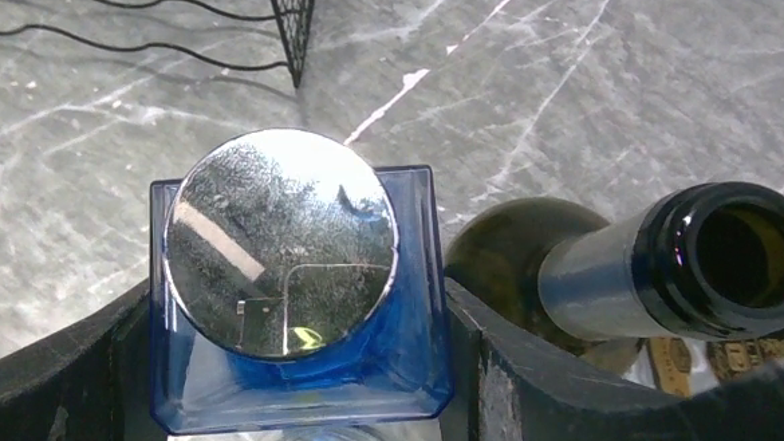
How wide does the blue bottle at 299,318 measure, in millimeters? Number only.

60

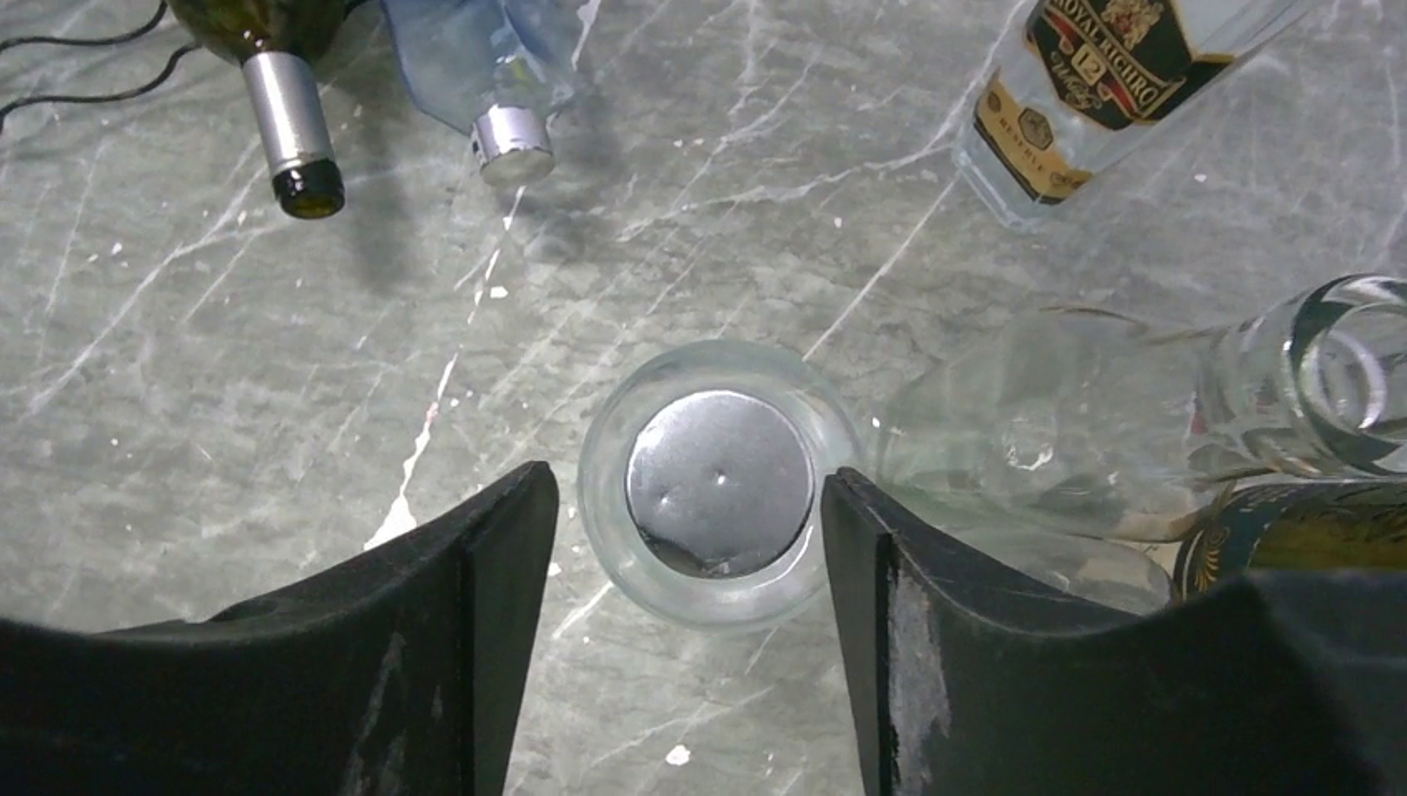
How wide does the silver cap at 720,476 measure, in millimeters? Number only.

32

